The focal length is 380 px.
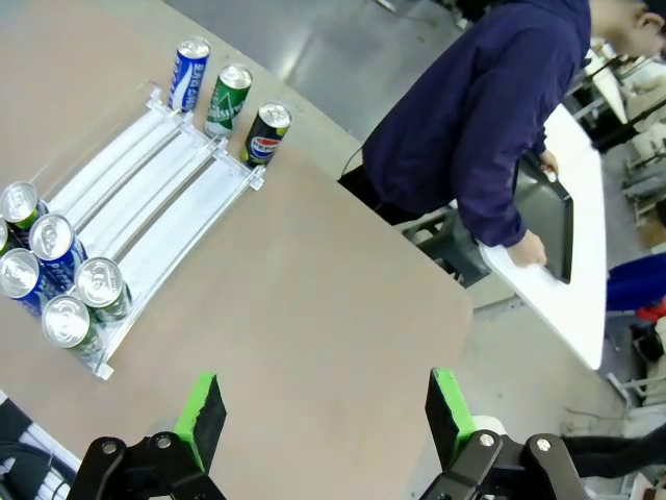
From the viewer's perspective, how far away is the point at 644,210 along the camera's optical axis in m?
3.538

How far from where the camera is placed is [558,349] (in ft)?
7.363

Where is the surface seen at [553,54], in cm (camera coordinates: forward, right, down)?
(51.0, 37.9, -35.5)

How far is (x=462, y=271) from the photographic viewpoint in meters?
1.520

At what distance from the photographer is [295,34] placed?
2054 millimetres

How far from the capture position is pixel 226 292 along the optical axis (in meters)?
0.520

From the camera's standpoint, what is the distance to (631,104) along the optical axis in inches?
108.28

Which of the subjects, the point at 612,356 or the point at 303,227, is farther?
the point at 612,356

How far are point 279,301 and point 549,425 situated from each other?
2299mm

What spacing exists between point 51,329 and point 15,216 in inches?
5.54

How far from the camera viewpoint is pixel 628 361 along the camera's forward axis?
2.723 meters

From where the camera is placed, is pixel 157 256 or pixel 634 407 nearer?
pixel 157 256

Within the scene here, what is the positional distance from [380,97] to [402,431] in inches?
80.94

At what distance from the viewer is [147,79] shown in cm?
56.4

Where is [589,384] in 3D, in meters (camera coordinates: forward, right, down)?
(2.320, 1.950, 0.952)

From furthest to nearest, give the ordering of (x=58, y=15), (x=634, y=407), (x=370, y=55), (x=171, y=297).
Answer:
(x=634, y=407) → (x=370, y=55) → (x=58, y=15) → (x=171, y=297)

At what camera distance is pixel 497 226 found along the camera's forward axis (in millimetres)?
708

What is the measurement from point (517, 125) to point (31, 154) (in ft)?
2.631

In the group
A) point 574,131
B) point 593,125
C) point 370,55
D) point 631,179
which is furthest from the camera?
point 631,179

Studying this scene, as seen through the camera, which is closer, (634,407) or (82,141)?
(82,141)

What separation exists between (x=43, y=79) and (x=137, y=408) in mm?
579

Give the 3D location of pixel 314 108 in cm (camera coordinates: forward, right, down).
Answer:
(190.0, -10.2, -79.9)

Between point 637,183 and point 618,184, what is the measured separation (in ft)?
0.890
